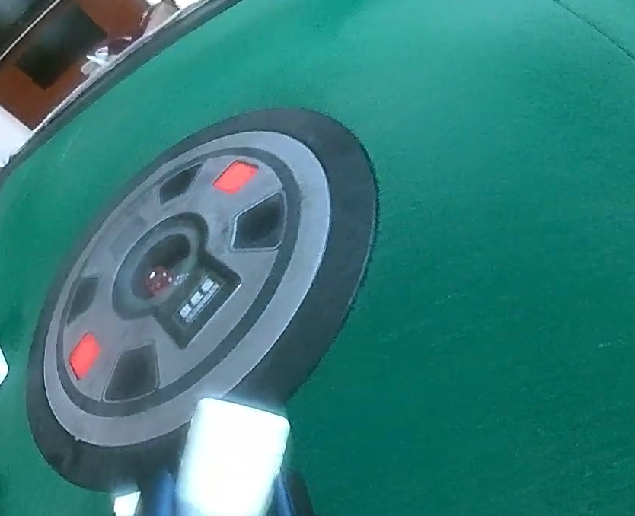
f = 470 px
Of the point at <163, 193> and the point at <73, 10>, the one in front from the camera's view is the point at <163, 193>.
The picture puts the point at <9, 369> at a depth of 26.4 cm.
The real-world distance between the point at <9, 369> and the point at <487, 399> is approximately 29.5 cm.
The z-distance from the camera to the point at <339, 471> is 13.1 cm.
The actual distance between the point at <343, 506> and the point at <10, 4> is close to 249.5 cm.
The camera sees the point at <343, 506> at a depth of 12.3 cm.
As the crow flies, the point at <339, 471> to the point at <73, 10> is 245.8 cm.
